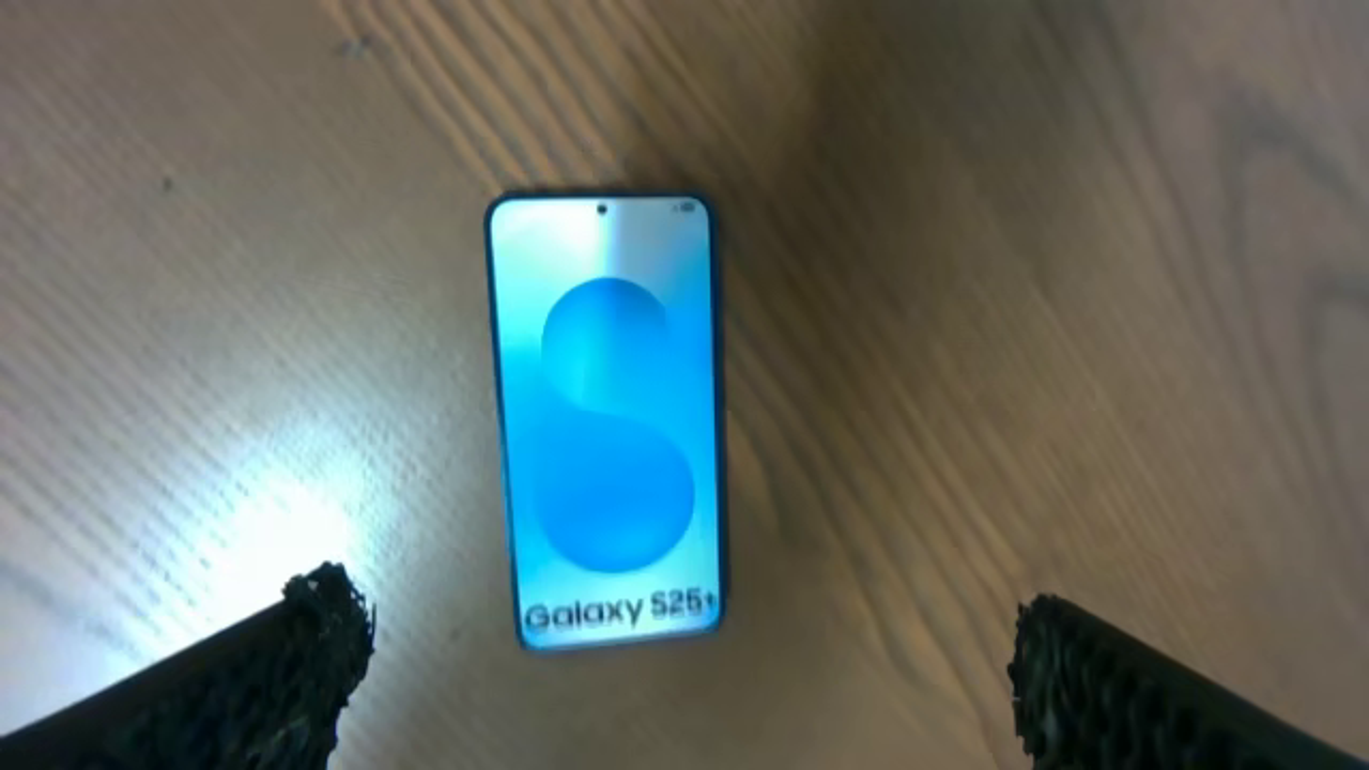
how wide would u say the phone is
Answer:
My estimate is 7.6 cm.
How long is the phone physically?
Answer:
About 15.7 cm, I think.
